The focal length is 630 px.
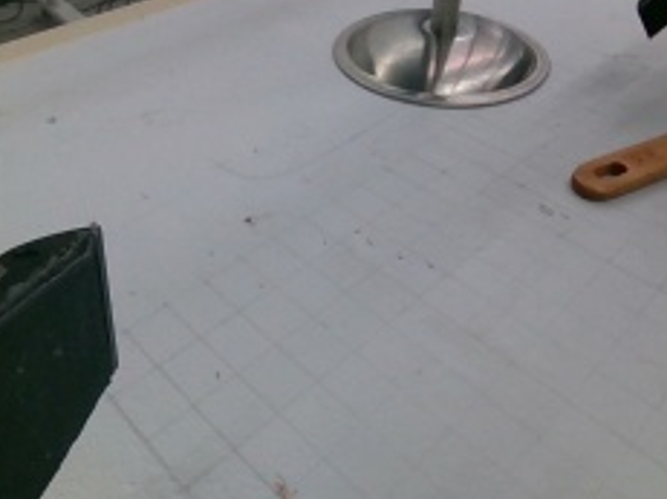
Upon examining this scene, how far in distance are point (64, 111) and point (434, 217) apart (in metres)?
0.234

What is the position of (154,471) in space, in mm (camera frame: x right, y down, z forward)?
(-59, 74, 212)

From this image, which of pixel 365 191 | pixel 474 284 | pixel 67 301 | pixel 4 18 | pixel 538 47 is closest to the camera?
pixel 67 301

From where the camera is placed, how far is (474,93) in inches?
15.27

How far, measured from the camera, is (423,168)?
33.6cm

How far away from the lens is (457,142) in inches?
13.98

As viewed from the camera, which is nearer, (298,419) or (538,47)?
(298,419)

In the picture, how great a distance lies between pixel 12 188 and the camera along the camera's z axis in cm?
32.2

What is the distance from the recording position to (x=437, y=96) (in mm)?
385

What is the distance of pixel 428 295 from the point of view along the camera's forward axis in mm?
269

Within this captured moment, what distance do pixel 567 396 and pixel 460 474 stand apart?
54 millimetres

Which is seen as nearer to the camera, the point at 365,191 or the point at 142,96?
the point at 365,191

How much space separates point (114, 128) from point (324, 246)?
0.159 meters

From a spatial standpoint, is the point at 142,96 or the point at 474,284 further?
the point at 142,96

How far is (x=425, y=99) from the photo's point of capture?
38.2cm

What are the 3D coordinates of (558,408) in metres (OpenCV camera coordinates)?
(0.082, 0.058, 0.230)

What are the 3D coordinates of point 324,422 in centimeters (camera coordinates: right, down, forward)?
(-0.3, 6.1, 22.5)

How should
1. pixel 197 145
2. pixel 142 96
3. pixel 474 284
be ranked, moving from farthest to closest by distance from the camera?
pixel 142 96
pixel 197 145
pixel 474 284

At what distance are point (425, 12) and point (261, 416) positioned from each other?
0.354 metres

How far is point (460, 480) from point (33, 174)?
0.858ft

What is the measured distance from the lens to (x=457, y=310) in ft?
0.866

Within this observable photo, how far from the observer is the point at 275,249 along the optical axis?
0.290 m

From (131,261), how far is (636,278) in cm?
22.6
